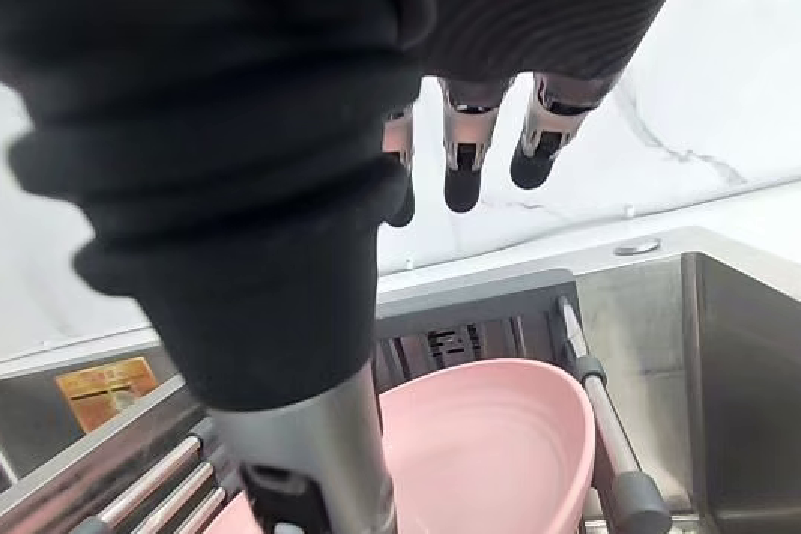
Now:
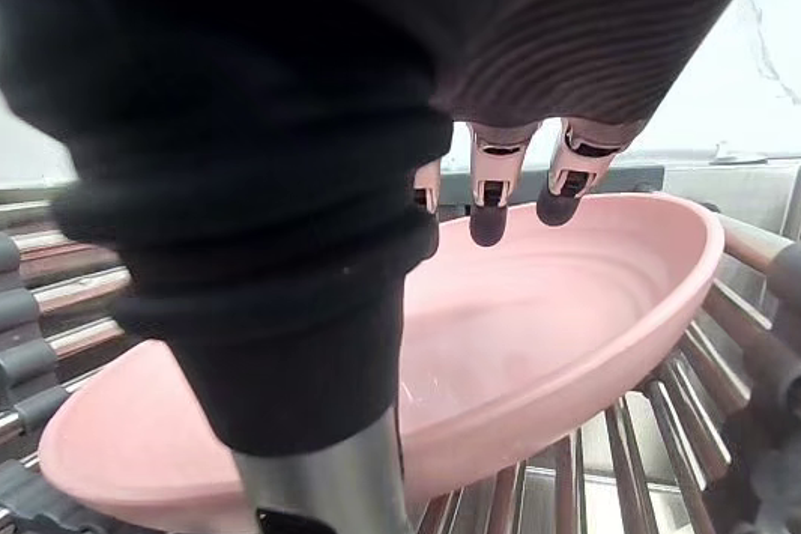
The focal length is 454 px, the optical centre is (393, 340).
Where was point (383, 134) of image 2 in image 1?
on the gripper
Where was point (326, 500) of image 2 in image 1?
moved
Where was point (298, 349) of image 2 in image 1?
on the gripper
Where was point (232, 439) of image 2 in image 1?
on the gripper
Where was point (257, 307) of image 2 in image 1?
on the gripper
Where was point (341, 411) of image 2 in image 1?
on the gripper
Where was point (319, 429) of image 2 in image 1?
on the gripper
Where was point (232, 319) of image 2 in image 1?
on the gripper
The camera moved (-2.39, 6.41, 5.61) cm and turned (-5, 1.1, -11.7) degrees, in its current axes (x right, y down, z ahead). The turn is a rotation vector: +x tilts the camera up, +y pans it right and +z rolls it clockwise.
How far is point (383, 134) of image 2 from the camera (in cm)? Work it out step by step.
In image 1: it moves with the camera, so can't triangulate
Depth by eye ≈ 4.8 cm
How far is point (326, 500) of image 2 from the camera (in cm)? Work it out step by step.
In image 1: it moved, so can't triangulate
Depth by eye ≈ 6.4 cm
